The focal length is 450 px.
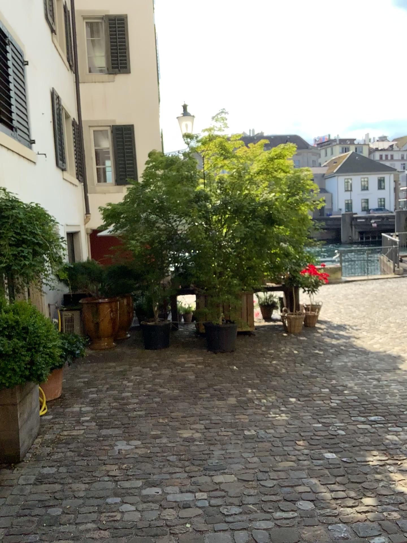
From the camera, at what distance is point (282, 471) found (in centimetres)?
296

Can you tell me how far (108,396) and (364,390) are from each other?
8.33 ft

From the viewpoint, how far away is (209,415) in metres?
3.97

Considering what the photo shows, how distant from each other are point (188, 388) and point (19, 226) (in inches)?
91.2

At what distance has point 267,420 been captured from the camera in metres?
3.84

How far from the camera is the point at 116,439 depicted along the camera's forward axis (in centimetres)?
350

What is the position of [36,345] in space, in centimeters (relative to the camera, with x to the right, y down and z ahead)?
(-121, 54, 326)

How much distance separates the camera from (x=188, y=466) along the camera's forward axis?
3.05m

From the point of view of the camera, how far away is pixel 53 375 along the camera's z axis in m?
4.42

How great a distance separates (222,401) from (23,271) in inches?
86.3

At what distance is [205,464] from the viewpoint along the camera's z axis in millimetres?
3070

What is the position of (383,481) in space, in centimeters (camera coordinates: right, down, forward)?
(111, 131, 282)

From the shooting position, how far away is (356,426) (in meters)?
3.65

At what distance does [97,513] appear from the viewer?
2527 millimetres

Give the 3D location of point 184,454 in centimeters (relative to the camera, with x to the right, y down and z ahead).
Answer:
(-14, 131, 324)

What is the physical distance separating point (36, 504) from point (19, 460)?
25.2 inches
